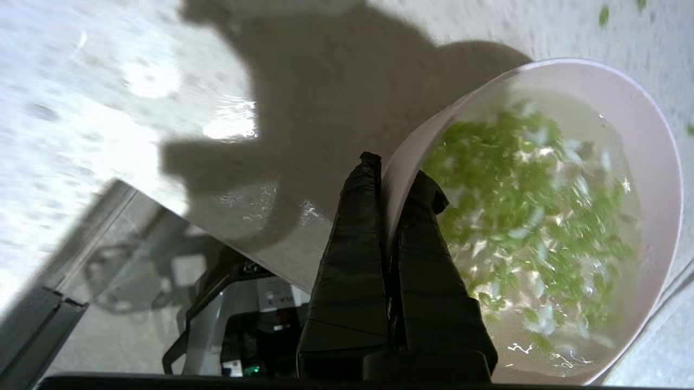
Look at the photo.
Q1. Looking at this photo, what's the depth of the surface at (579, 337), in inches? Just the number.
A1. 6.4

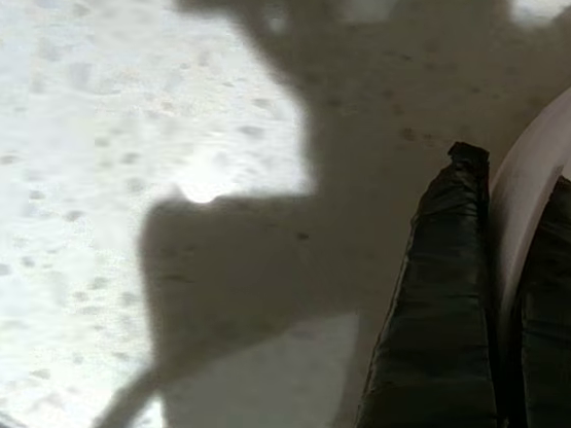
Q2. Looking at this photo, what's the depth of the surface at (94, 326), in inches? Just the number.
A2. 6.2

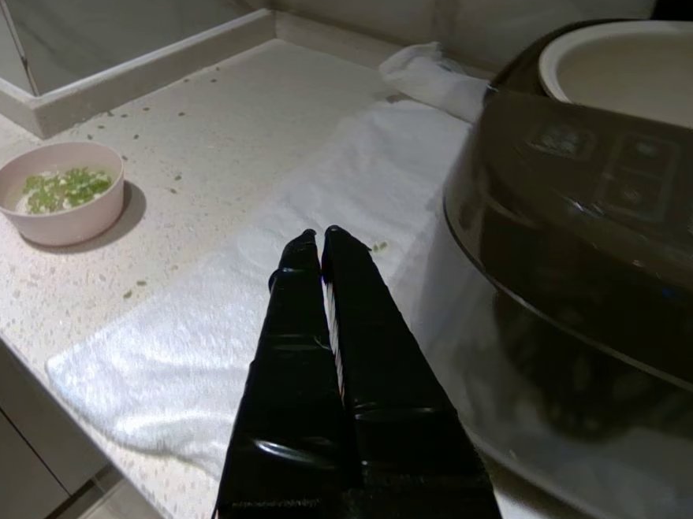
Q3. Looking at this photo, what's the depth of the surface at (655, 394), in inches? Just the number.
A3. 7.8

